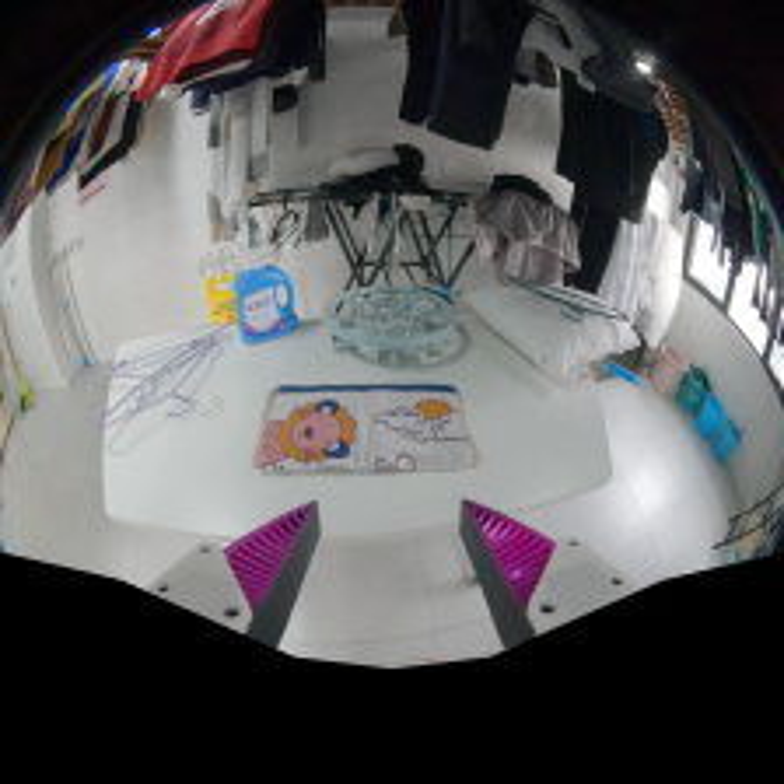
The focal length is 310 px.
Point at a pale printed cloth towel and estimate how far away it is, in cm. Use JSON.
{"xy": [362, 432], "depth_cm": 49.1}
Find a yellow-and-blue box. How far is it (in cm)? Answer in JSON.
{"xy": [222, 302], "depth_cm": 148.8}
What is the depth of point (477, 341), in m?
0.765
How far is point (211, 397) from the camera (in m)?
0.544
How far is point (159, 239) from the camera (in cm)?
129.1
